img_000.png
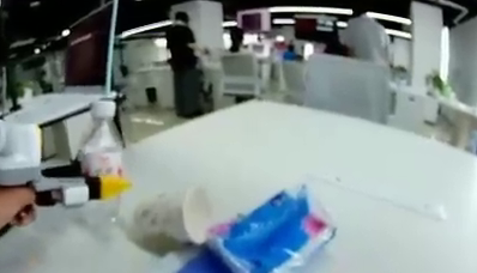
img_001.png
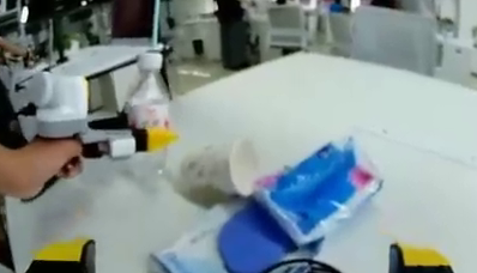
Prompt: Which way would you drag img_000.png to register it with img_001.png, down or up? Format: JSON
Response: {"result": "up"}

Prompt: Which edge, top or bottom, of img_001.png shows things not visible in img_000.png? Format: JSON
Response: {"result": "bottom"}

